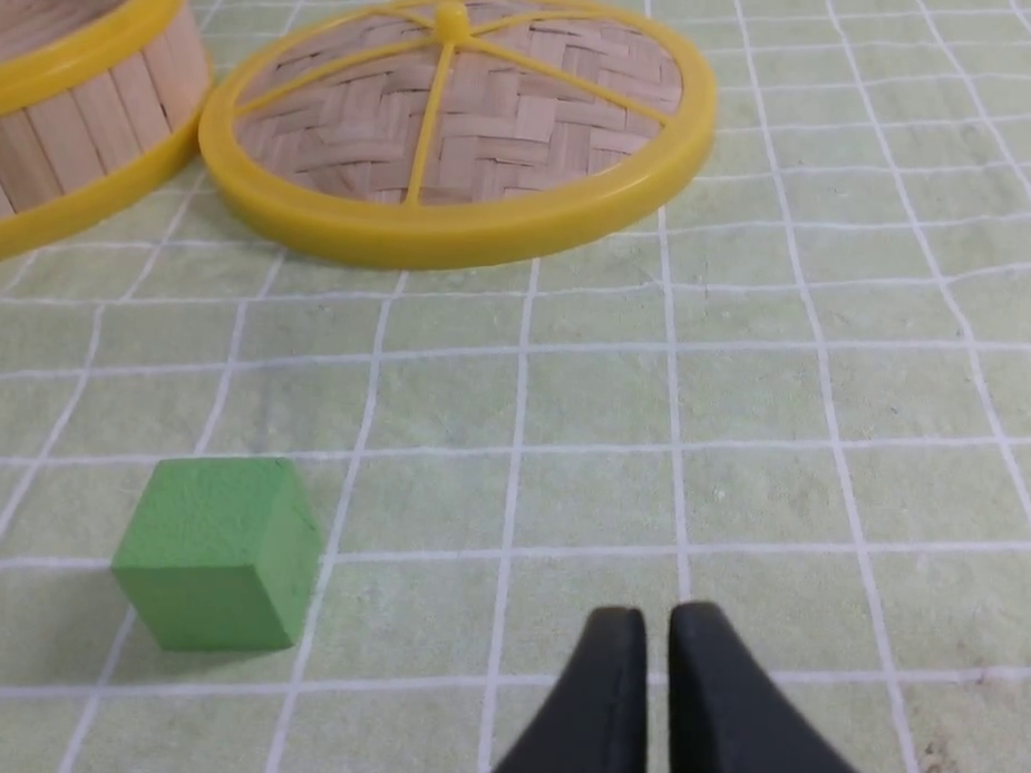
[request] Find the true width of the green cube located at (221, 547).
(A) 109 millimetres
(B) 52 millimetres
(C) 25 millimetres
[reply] B
